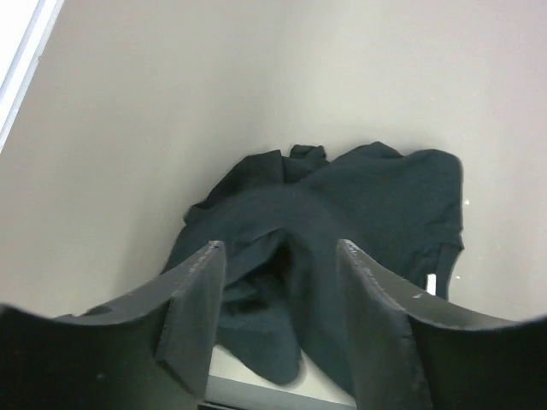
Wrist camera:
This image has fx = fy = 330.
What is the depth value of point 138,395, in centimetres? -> 6.8
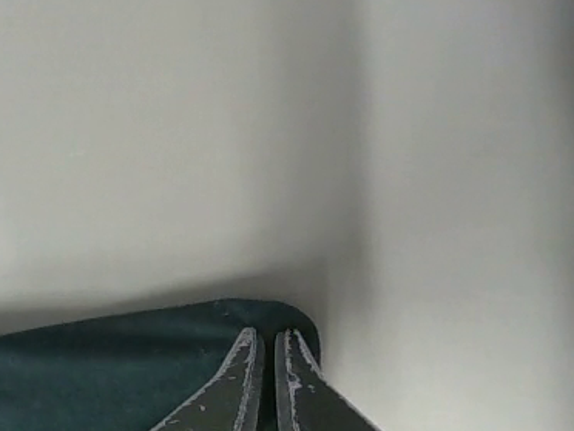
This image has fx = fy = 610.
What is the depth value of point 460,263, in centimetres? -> 14.9
